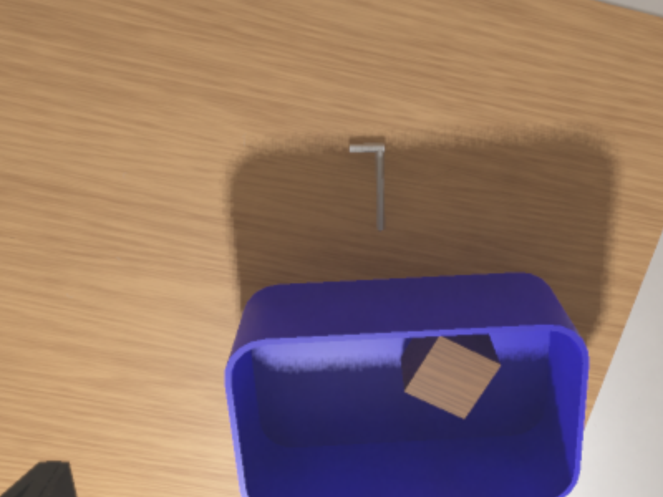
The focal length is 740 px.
### Tell me which of the bin seen at <383, 438> and the block seen at <450, 370> sits nearer to the lens. Use a full sentence.
Of the bin seen at <383, 438> and the block seen at <450, 370>, nearest the camera position is the block.

### What's the range from the camera to pixel <128, 139>, in inches? Use a full sentence.
The distance between the camera and pixel <128, 139> comes out to 15.3 inches.

### From the camera, how far is pixel <140, 410>, in inches? Use a full sentence.
Pixel <140, 410> has a depth from the camera of 17.5 inches.

### What distance is the hex key seen at <380, 178> from the camera at, in inches? Use a full sentence.
From the lens, the hex key seen at <380, 178> is about 15.3 inches away.

### need distance pixel <140, 410> to the hex key seen at <380, 178>
Use inches. Use a full sentence.
Taking depth into account, pixel <140, 410> and the hex key seen at <380, 178> are 7.9 inches apart.

### how far apart the block seen at <450, 370> and pixel <171, 106>
Use inches. Use a full sentence.
The vector from the block seen at <450, 370> to pixel <171, 106> has a length of 7.7 inches.

### Along the viewing direction, how far away is pixel <171, 106>, in inches? Use a full sentence.
The range from the camera to pixel <171, 106> is 15.1 inches.

### Check whether the distance from the camera to pixel <272, 93> exceeds 7 inches. Answer yes or no.
yes

